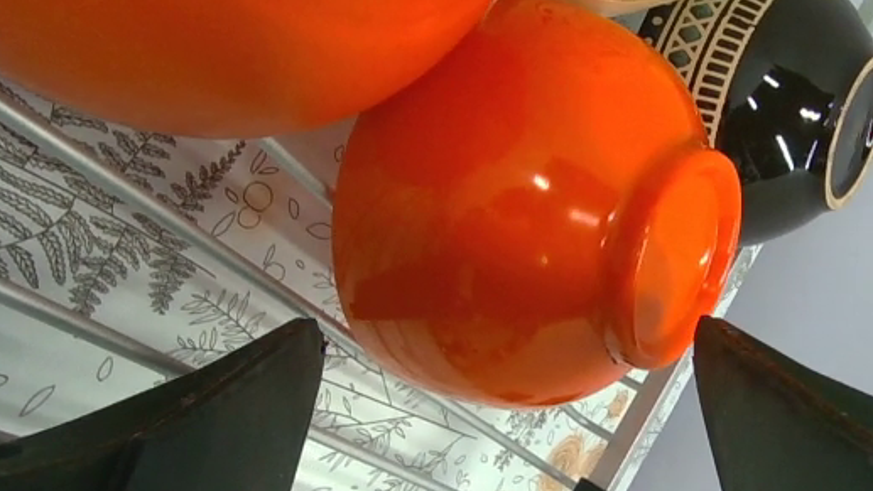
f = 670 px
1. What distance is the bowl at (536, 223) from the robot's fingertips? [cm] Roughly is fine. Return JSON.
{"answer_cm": 3}
